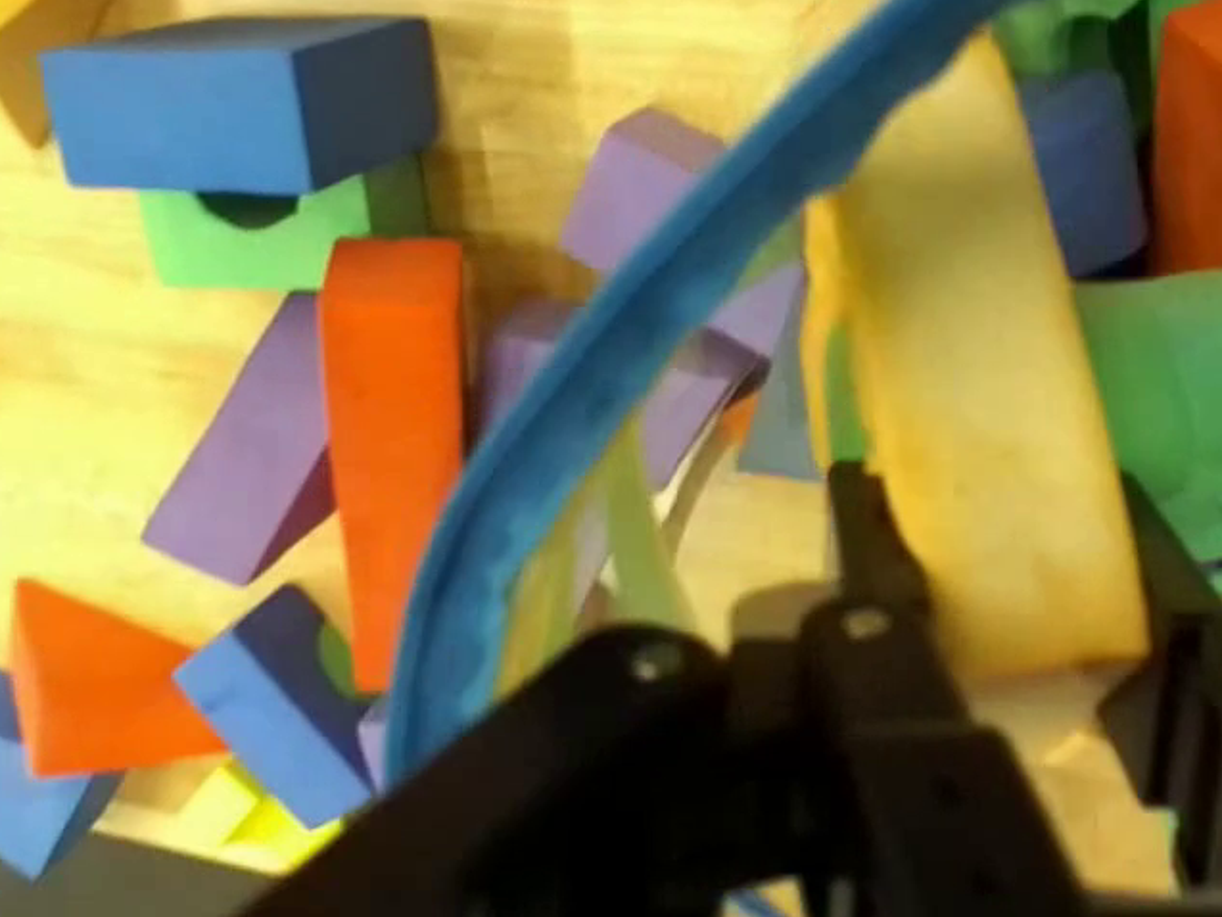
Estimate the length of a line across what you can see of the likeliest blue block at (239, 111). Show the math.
Physical size ≈ 10.2 cm
Edges: (48, 122), (437, 100)
Apparent size = √((437 - 48)² + (122 - 100)²) = 390 px
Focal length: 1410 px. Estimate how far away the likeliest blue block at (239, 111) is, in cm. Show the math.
Depth = focal length · physical size / apparent size = 1410 · 10.2 / 390 = 36.9 cm
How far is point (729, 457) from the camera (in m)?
0.432
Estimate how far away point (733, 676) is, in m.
0.126
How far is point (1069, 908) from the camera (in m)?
0.085
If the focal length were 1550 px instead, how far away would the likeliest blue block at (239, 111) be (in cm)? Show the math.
Depth = focal length · physical size / apparent size = 1550 · 10.2 / 390 = 40.5 cm
